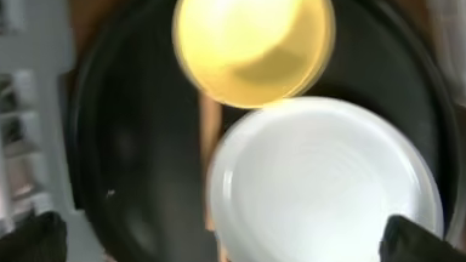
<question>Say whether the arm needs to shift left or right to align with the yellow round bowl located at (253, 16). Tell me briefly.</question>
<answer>I'm going with right.</answer>
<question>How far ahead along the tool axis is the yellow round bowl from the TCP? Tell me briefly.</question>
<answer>The yellow round bowl: 0.257 m.</answer>
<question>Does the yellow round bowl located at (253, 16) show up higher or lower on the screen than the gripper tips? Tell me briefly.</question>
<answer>In the picture, the yellow round bowl located at (253, 16) appears higher than the gripper tips.</answer>
